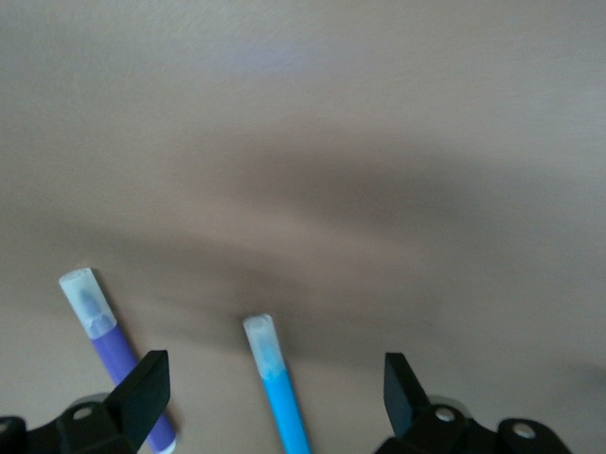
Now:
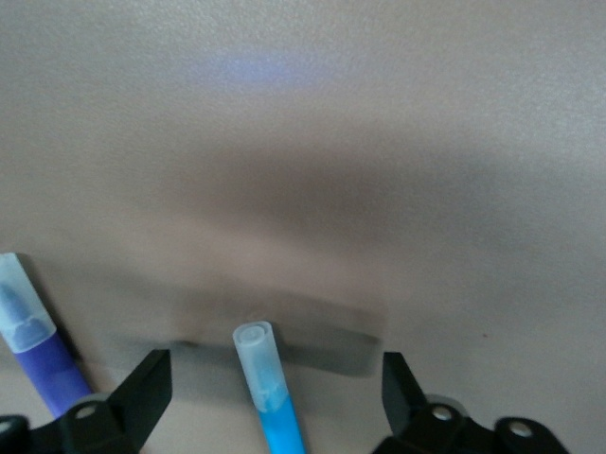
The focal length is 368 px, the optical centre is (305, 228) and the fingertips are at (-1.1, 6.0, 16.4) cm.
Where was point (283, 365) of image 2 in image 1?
[281, 347]
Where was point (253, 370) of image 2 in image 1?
[258, 349]
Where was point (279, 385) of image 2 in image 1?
[278, 361]
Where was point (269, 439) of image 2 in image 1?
[271, 400]
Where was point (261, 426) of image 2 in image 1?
[266, 391]
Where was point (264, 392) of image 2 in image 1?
[267, 365]
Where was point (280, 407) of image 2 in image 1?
[279, 376]
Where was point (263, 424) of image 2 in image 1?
[267, 388]
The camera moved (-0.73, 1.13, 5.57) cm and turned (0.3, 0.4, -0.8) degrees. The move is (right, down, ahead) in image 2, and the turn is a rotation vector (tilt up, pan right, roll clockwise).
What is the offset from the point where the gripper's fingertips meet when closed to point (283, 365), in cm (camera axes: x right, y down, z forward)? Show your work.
Same point in image 1: (281, 347)
Lens distortion: small
With the camera's turn undone = (281, 347) rotated by (-0.3, -0.4, 0.8) degrees = (277, 349)
Parallax in y = 349 − 365 = -16 px
Pixels from centre = 349 − 228 = 121 px
Depth = (focal length × move down − pixels from centre × move ahead) ÷ parallax = (368 × 1.13 − 121 × 5.57) ÷ (-16) = (415.84 − 673.97) ÷ (-16) = -258.13 ÷ (-16) = 16.1 cm
Right of the camera = (x − centre x) × depth ÷ focal length = (283 − 305) × 16.1 ÷ 368 = -1.0 cm
Down from the camera = (y − centre y) × depth ÷ focal length = (365 − 228) × 16.1 ÷ 368 = 6.0 cm
From the fingertips = (right, down, depth) − fingertips = (-1.0, 6.0, 16.1) − (-1.1, 6.0, 16.4) = (0.1, 0.0, -0.3) cm
Between the fingers? yes
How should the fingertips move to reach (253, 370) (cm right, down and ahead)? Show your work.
Same point in image 1: (258, 349)
Lens distortion: small
With the camera's turn undone = (258, 349) rotated by (-0.3, -0.4, 0.8) degrees = (254, 351)
Parallax in y = 351 − 370 = -19 px
Pixels from centre = 351 − 228 = 123 px
Depth = (focal length × move down − pixels from centre × move ahead) ÷ parallax = (368 × 1.13 − 123 × 5.57) ÷ (-19) = (415.84 − 685.11) ÷ (-19) = -269.27 ÷ (-19) = 14.2 cm
Right of the camera = (x − centre x) × depth ÷ focal length = (253 − 305) × 14.2 ÷ 368 = -2.0 cm
Down from the camera = (y − centre y) × depth ÷ focal length = (370 − 228) × 14.2 ÷ 368 = 5.5 cm
From the fingertips = (right, down, depth) − fingertips = (-2.0, 5.5, 14.2) − (-1.1, 6.0, 16.4) = (-0.9, -0.5, -2.2) cm
Between the fingers? yes
